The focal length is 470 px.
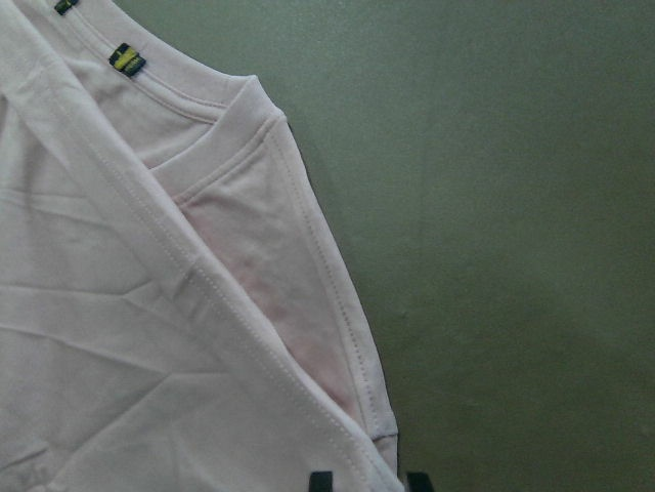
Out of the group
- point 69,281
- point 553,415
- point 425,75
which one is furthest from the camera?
point 69,281

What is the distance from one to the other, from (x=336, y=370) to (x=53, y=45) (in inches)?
8.12

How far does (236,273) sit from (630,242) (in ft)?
0.490

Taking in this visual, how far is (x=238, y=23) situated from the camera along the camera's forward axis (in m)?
0.211

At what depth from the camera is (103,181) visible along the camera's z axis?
0.213 metres

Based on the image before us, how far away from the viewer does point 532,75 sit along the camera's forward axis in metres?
0.182

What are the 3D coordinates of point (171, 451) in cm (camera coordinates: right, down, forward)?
(-6.5, 8.5, 19.5)

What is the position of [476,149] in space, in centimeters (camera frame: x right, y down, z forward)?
(5.7, -3.7, 18.3)

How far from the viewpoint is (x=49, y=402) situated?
20.8 centimetres

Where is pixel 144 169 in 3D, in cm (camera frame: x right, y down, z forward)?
(-8.2, -3.3, 21.0)

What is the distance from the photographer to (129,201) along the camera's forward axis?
20.9cm

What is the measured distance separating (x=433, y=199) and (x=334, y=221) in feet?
0.132

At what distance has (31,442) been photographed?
0.206 m

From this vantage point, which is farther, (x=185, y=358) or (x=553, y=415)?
(x=185, y=358)

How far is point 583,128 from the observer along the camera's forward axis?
176 mm

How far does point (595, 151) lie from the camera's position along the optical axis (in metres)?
0.174

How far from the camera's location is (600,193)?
172mm

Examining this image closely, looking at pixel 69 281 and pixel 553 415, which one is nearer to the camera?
pixel 553 415

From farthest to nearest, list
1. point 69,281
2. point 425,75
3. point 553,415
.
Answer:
point 69,281 > point 425,75 > point 553,415

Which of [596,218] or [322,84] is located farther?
[322,84]

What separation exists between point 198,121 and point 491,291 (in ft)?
0.467

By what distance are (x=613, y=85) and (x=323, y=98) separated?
0.363ft

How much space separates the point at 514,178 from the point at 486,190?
11mm
